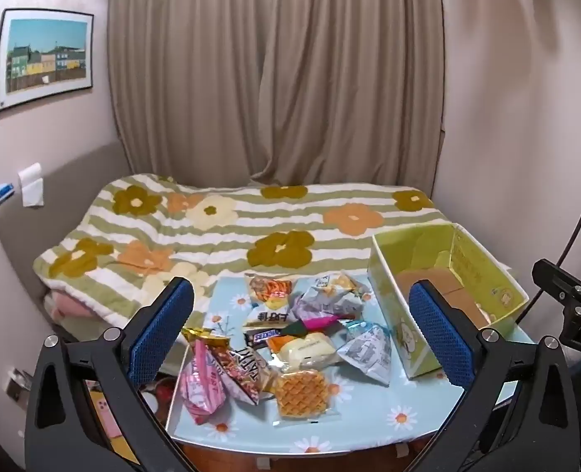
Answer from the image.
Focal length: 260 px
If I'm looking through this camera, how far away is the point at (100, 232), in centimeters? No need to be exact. 97 cm
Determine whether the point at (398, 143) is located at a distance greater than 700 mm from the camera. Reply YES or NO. YES
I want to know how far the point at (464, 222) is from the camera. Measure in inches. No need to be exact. 47 in
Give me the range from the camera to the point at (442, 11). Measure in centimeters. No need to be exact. 90 cm
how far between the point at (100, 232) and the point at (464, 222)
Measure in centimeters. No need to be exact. 188 cm
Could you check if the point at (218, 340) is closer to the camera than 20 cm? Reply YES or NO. NO
